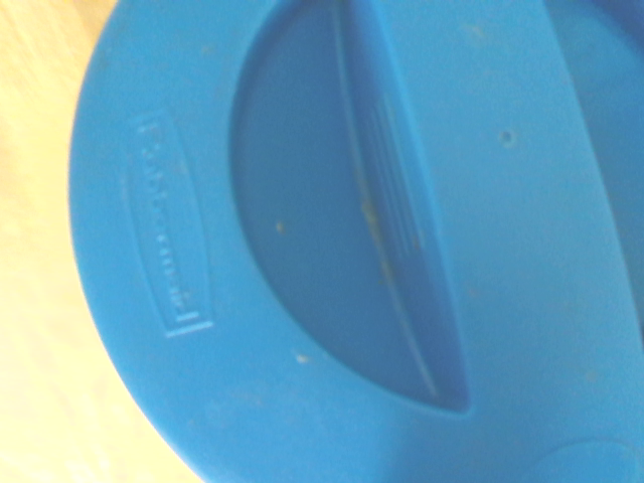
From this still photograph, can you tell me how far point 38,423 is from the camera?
42.0 cm

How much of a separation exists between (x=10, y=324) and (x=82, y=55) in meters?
0.176

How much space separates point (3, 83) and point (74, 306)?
0.141 metres

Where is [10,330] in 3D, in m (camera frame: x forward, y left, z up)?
(0.382, 0.194, -0.059)

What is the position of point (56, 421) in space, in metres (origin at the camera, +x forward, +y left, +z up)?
(0.422, 0.182, -0.127)

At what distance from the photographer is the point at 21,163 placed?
33.3 cm

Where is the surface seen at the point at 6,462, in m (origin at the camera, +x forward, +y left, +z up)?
(0.431, 0.222, -0.159)

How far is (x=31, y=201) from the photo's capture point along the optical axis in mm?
345

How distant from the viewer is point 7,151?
328 millimetres

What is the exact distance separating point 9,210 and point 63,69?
0.289ft

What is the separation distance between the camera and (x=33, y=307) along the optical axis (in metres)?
0.377

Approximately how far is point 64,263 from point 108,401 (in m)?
0.113

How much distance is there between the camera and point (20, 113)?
12.61 inches

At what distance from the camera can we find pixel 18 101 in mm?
317

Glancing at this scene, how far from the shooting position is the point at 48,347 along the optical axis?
393 millimetres

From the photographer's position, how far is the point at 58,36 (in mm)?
306

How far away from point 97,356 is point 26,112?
0.167m
